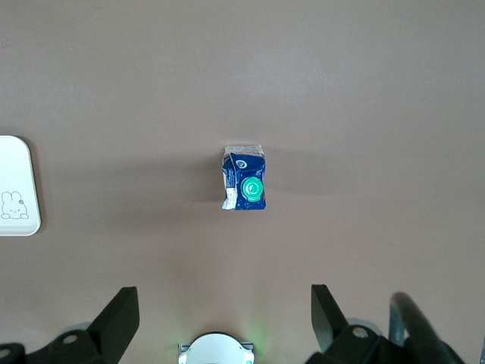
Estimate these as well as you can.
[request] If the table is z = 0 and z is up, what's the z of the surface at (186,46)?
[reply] 0.0 centimeters
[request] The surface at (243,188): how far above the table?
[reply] 20.0 centimeters
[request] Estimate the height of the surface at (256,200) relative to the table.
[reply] 20.1 centimeters
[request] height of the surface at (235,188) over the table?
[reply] 20.0 centimeters
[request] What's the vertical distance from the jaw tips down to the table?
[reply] 47.2 centimeters
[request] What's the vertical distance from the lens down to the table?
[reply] 61.6 centimeters
